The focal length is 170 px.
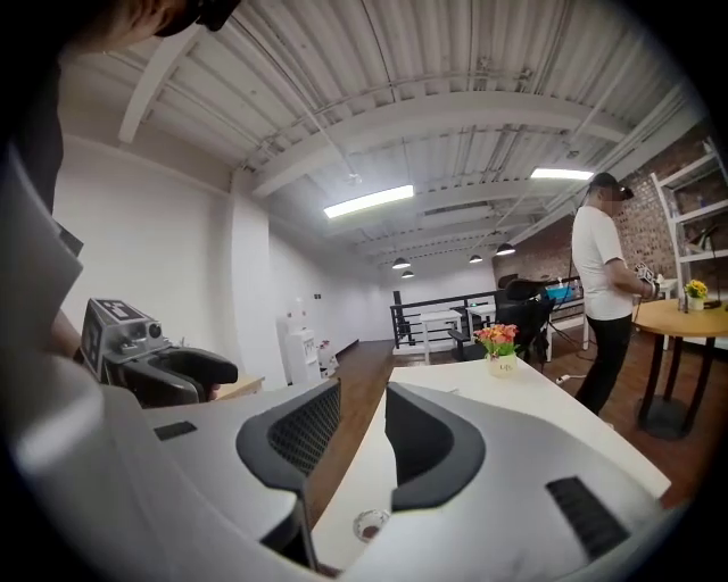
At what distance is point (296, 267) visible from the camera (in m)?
2.67

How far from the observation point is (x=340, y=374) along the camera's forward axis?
2.59m

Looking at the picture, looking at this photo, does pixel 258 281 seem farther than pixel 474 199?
No

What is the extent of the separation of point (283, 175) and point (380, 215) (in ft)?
6.32

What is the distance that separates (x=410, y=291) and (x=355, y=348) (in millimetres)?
2394

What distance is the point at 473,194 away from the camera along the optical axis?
253.8 centimetres

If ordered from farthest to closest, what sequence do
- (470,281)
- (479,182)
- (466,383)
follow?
(470,281) > (479,182) > (466,383)

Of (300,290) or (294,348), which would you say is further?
(300,290)

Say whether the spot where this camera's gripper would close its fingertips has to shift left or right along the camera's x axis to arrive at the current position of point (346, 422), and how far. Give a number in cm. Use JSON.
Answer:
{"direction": "left", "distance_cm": 17.4}

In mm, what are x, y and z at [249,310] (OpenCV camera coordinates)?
(-1171, 197, 1544)

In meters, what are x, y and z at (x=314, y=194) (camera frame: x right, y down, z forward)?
(-0.814, -1.550, 2.481)

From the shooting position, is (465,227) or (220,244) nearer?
(220,244)

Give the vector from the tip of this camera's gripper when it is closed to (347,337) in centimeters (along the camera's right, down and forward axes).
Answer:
(-41.3, 102.1, 384.5)

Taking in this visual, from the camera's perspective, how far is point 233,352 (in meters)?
1.40

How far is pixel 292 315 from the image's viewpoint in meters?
2.01

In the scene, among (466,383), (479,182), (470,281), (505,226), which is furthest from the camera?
(470,281)

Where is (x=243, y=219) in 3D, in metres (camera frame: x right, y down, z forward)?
(-1.319, -0.780, 1.561)

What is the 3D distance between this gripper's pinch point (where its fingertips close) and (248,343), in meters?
1.84

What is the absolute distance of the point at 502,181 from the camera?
2.35m

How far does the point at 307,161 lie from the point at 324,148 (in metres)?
0.23

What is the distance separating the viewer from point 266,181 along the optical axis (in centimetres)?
154.3

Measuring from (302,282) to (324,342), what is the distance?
1092 mm

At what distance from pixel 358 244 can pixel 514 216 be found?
4.41m

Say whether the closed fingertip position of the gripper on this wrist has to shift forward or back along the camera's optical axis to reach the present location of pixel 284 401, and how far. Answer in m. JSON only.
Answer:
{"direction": "back", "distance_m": 0.037}

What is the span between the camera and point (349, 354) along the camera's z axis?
3.71 meters

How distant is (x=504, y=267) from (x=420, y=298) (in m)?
2.84

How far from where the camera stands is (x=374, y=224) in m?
3.81
